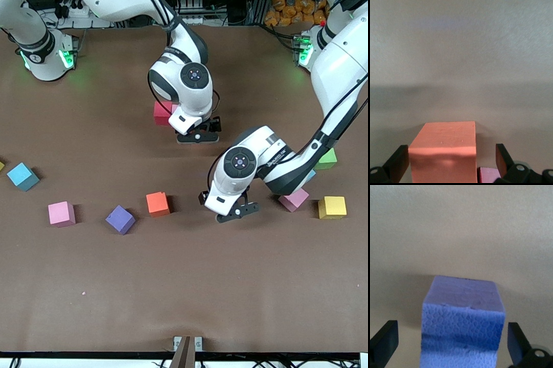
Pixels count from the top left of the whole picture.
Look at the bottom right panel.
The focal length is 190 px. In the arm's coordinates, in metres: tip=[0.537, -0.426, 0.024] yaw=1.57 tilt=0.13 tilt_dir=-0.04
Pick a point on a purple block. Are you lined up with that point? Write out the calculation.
Purple block: pixel (462, 324)
Spot straight below the gripper: (453, 331)
Error right in the image ≈ 0.009 m
Error up in the image ≈ 0.025 m
Image right, in the arm's axes = (cos(yaw), sin(yaw)) = (cos(1.57), sin(1.57)) = (0.001, 1.000)
Image up, in the arm's axes = (-sin(yaw), cos(yaw)) = (-1.000, 0.001)
Move = error right × image right + error up × image up = 0.009 × (0.001, 1.000) + 0.025 × (-1.000, 0.001) = (-0.025, 0.009) m
New position = tip + move = (0.537, -0.426) + (-0.025, 0.009) = (0.512, -0.417) m
Length of the move = √((-0.025)² + 0.009²) = 0.027 m
Lined up (within 0.02 m)? 0.027 ≥ 0.02, so no
